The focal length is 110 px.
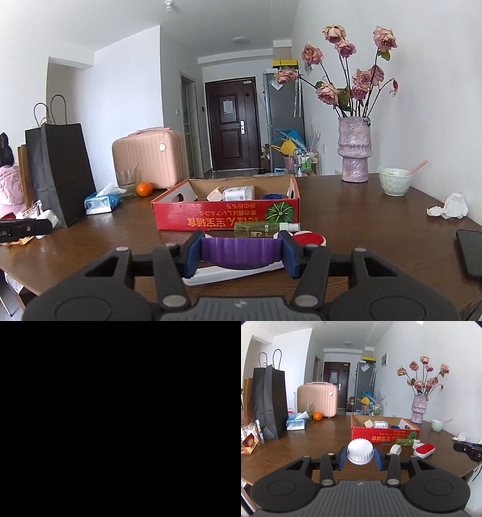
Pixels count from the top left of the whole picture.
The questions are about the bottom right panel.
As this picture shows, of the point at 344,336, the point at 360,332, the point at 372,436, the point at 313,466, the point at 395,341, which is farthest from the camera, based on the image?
the point at 344,336

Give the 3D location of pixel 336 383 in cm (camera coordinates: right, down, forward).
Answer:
(-110.9, -170.0, 476.5)

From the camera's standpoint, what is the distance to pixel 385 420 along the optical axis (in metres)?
0.691

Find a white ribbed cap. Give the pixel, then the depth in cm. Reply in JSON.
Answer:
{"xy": [360, 451], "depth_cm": 13.2}

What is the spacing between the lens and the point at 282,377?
463mm

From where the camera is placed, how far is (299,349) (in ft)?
7.266

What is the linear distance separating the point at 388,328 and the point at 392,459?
2.999 metres

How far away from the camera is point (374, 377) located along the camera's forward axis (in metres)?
3.206

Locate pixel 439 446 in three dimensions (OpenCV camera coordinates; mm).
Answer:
(418, 128, 479)

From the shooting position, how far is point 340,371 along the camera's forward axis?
462.3 cm

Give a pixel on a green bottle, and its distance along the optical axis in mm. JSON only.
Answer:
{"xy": [405, 441], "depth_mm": 460}

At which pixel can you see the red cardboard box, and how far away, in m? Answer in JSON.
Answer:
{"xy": [384, 436], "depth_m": 0.475}

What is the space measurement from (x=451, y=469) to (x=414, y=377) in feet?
4.124

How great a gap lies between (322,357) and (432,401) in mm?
4713

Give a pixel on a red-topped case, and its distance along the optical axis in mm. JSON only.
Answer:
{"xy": [424, 450], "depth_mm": 379}

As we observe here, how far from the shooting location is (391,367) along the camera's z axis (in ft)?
6.592

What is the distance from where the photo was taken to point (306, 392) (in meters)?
0.699

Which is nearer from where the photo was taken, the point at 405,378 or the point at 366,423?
the point at 366,423

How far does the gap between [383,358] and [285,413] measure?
256.1 cm

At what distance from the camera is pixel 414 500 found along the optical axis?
0.041 meters

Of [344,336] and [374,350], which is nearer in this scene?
[344,336]

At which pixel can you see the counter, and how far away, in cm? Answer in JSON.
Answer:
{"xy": [325, 435], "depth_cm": 50.6}
